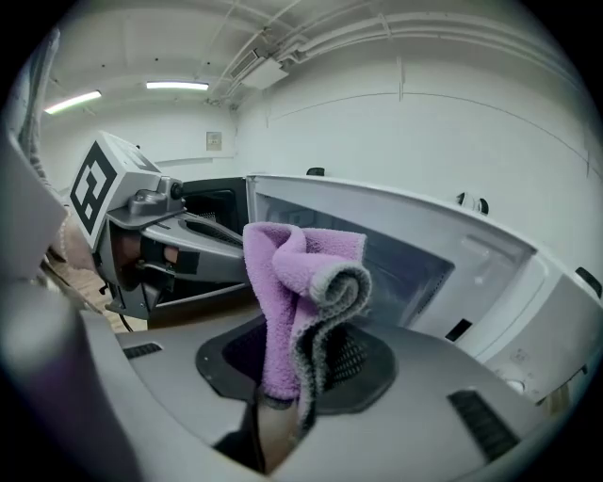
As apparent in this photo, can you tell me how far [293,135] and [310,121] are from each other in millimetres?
422

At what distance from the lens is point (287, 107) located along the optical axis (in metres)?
2.12

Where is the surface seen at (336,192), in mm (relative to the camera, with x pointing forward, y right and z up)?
(120, 30, 41)

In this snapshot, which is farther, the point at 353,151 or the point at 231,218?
the point at 353,151

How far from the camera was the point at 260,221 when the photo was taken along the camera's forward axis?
0.28 m

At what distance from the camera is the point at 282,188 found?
179 millimetres

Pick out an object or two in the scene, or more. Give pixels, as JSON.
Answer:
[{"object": "folded purple cloth", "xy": [297, 283]}]

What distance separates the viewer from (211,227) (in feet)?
0.49

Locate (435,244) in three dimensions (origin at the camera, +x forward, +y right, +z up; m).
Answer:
(0.072, 0.085, -0.003)

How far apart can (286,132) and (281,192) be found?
290.5 cm

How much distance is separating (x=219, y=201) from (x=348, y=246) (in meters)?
0.23

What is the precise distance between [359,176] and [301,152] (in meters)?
1.13

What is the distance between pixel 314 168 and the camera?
195.5 centimetres

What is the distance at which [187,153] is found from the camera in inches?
112.83

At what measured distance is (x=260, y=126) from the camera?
9.049ft

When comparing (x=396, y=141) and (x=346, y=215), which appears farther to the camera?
(x=396, y=141)

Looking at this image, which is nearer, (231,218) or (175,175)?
(231,218)

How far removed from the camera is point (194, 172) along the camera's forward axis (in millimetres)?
3245
